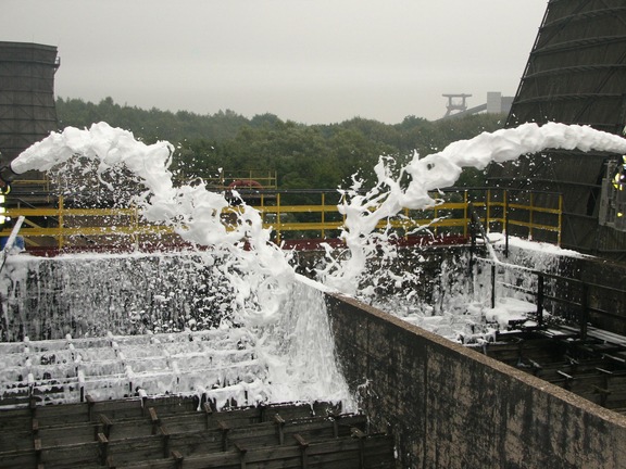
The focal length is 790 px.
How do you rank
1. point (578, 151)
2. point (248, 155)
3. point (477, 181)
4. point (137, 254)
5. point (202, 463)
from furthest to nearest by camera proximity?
point (248, 155), point (477, 181), point (578, 151), point (137, 254), point (202, 463)

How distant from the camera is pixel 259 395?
11027 millimetres

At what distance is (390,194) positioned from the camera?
11.8 meters

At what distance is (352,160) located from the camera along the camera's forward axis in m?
66.4

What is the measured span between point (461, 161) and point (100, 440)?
252 inches

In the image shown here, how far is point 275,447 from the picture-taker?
28.4 ft

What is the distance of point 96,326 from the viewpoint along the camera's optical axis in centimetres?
1355

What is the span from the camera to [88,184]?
27.8 m

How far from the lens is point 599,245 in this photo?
56.8 ft

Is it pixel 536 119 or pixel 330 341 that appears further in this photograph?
pixel 536 119

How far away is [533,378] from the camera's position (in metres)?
7.28

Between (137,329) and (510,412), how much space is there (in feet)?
26.4

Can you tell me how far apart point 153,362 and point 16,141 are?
127 ft

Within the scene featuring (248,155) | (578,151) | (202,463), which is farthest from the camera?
(248,155)

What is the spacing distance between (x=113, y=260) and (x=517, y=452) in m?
8.44

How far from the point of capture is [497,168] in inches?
911

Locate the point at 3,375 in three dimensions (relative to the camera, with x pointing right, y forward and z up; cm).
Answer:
(-439, 1128, -200)

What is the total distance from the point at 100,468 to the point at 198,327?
6.17 m

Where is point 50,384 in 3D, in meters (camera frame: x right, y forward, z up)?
(-3.62, 10.95, -2.07)

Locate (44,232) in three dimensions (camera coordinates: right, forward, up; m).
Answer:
(-4.64, 13.71, 0.03)

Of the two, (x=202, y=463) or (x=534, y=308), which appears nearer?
(x=202, y=463)

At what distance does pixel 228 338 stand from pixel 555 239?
860cm
